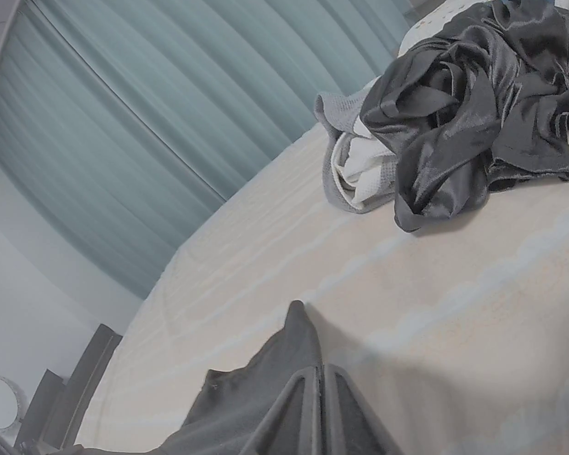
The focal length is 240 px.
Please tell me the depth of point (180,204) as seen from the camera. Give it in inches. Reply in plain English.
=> The camera sees point (180,204) at a depth of 67.0 in.
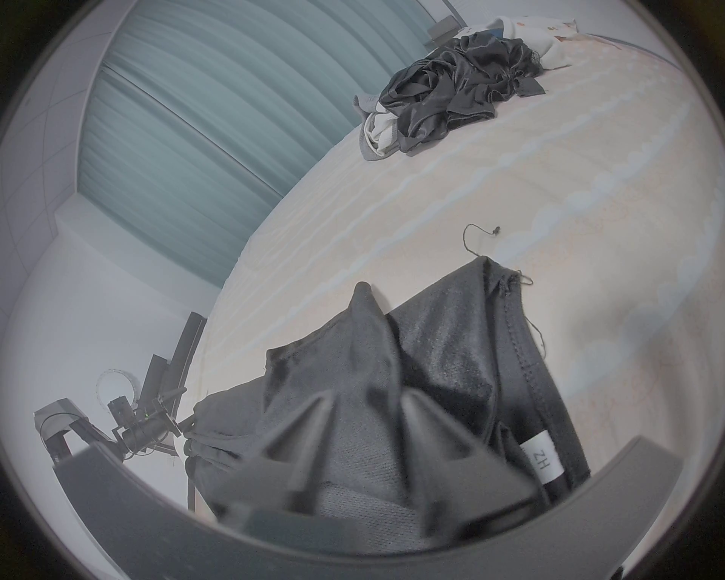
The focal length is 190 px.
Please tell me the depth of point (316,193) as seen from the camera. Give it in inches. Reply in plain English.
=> The camera sees point (316,193) at a depth of 19.3 in.
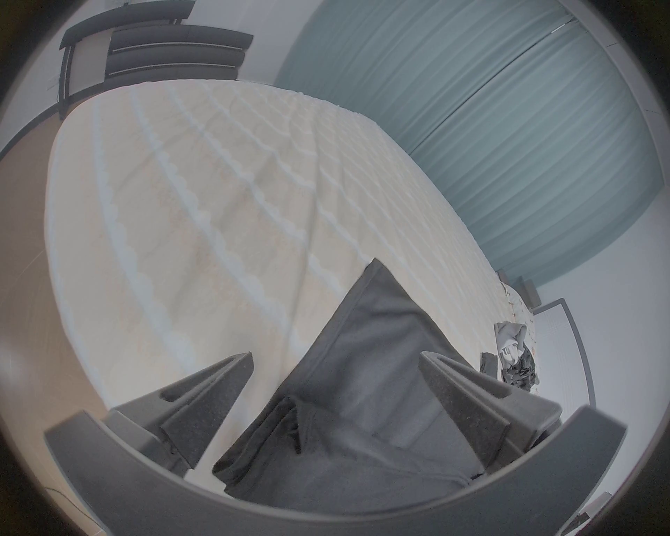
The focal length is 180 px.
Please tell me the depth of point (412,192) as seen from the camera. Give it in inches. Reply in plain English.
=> The camera sees point (412,192) at a depth of 23.0 in.
